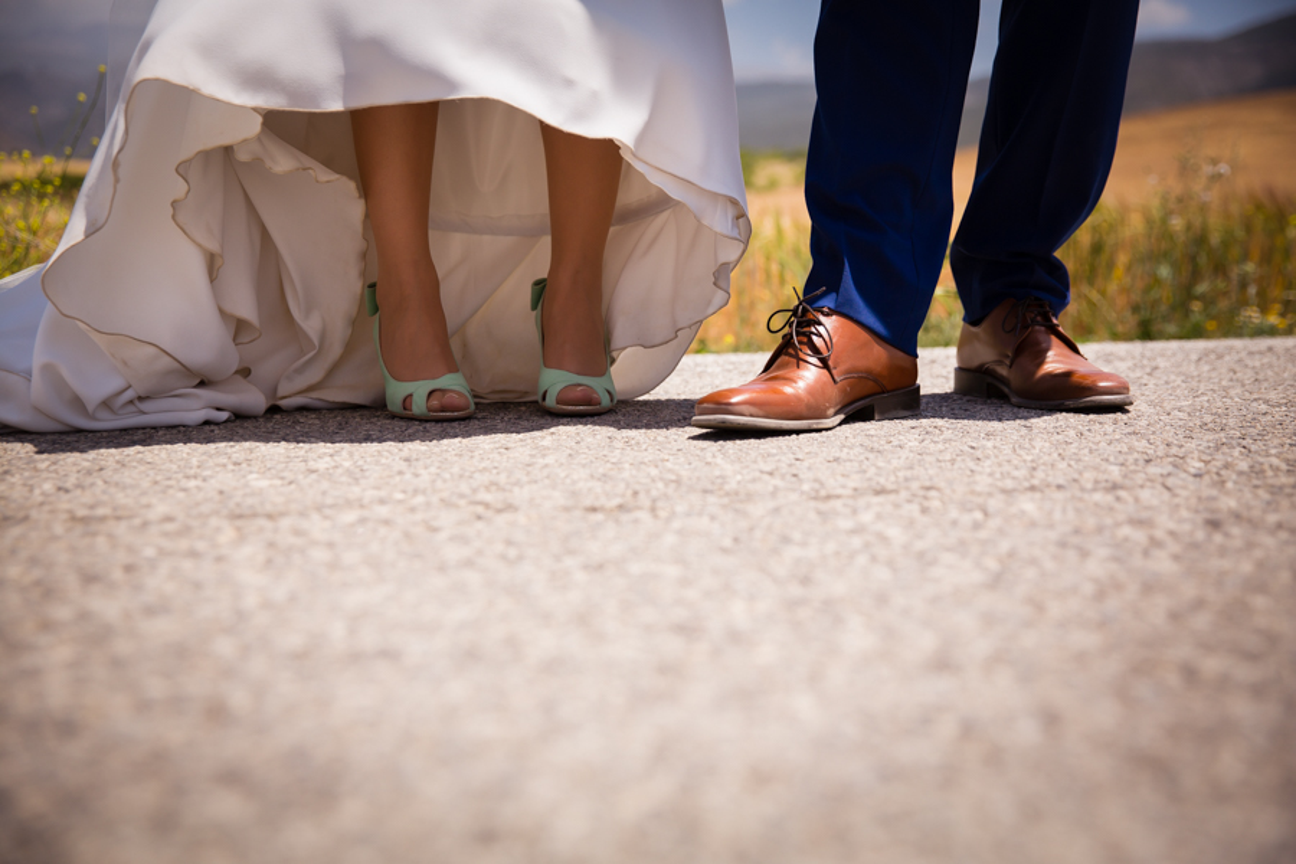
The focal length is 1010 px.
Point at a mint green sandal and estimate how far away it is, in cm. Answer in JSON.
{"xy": [569, 378], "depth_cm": 124.2}
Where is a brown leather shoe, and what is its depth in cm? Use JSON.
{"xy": [817, 379], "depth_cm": 112.2}
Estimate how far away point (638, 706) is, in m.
0.58
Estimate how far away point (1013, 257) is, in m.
1.35
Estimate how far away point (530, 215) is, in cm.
143.9
